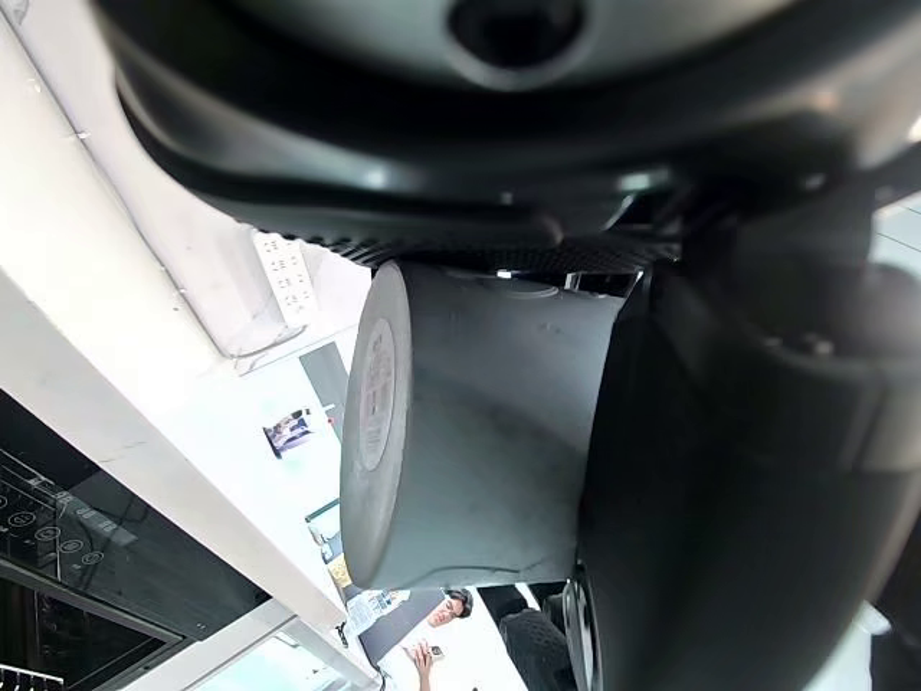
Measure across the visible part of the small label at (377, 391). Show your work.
Actual span ≈ 2.8 cm
Endpoints: (373, 470), (381, 319)
Apparent span = sqrt((381 - 373)^2 + (470 - 319)^2) = 151 px
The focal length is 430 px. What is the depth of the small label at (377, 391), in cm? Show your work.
Depth = focal length * actual span / apparent span = 430 * 2.8 / 151 = 8.0 cm
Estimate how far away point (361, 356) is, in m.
0.10
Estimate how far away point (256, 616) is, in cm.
57.9
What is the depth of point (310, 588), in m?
0.53
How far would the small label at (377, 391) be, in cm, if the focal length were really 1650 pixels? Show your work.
Depth = focal length * actual span / apparent span = 1650 * 2.8 / 151 = 30.6 cm
